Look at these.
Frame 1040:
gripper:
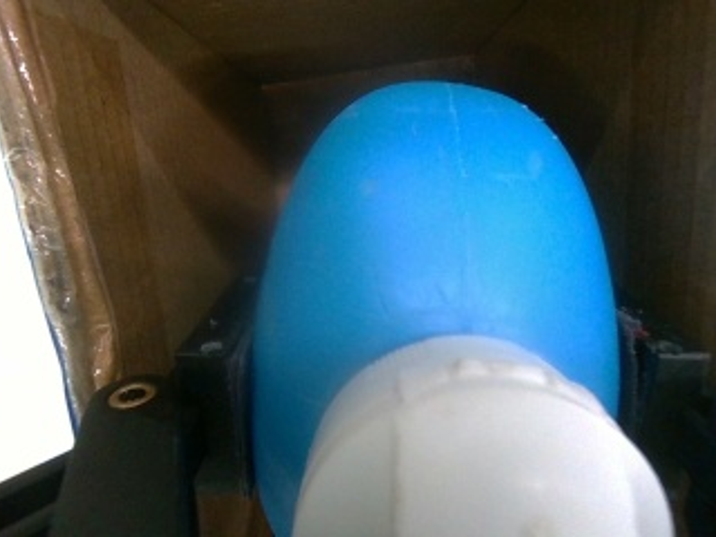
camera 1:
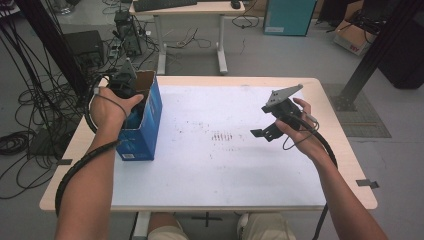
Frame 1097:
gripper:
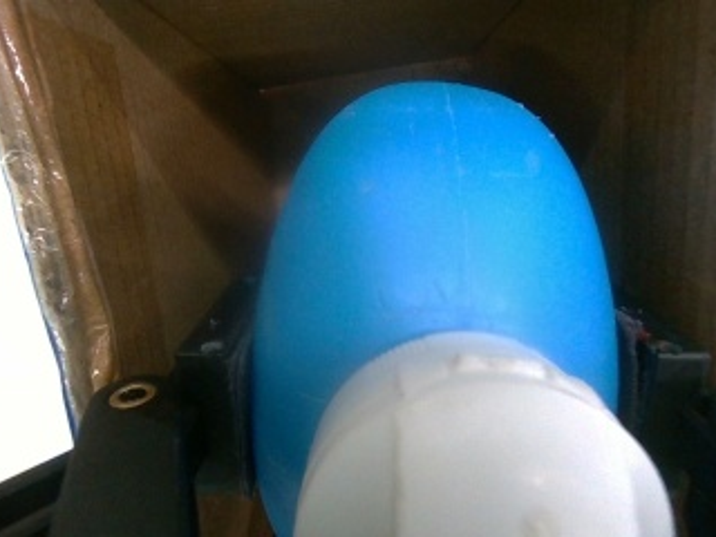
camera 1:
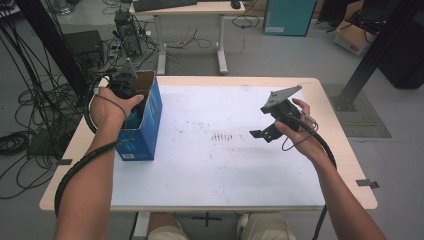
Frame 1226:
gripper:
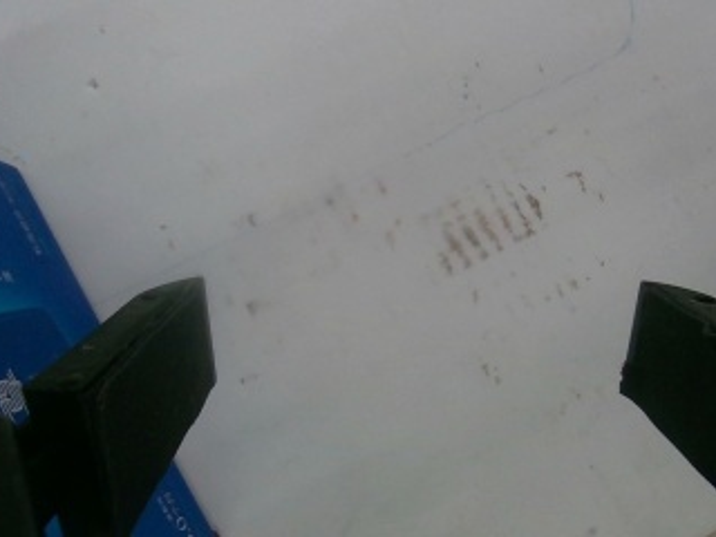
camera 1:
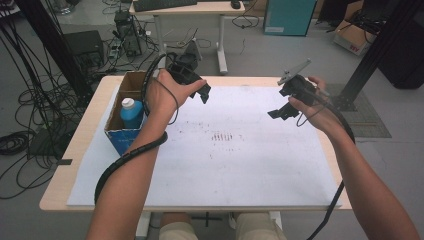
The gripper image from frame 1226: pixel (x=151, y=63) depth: 0.282 m
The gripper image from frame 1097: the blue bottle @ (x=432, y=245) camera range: 0.067 m
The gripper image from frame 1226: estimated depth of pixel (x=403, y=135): 0.292 m
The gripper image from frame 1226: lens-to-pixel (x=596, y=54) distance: 0.302 m
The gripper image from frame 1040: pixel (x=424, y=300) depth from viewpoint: 0.066 m
